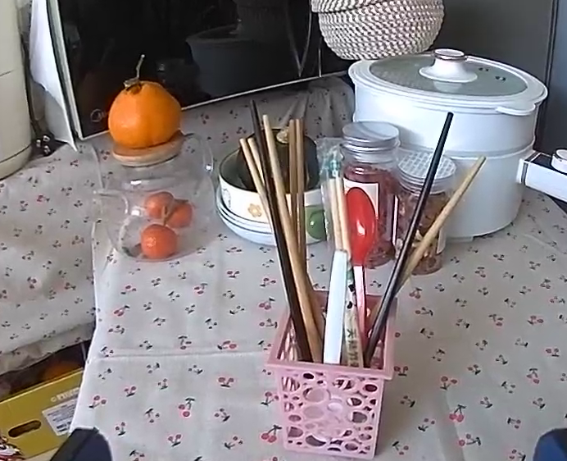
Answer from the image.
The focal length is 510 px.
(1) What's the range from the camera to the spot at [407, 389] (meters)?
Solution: Approx. 0.392 meters.
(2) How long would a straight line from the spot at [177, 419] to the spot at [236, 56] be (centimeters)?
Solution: Approx. 49.6 centimeters.
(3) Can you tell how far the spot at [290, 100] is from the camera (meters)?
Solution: Approx. 0.797 meters.
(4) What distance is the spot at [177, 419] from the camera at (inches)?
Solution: Approx. 14.9 inches.
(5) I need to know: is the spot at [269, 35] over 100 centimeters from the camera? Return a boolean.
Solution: False
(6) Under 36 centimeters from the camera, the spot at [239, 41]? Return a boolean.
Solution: False
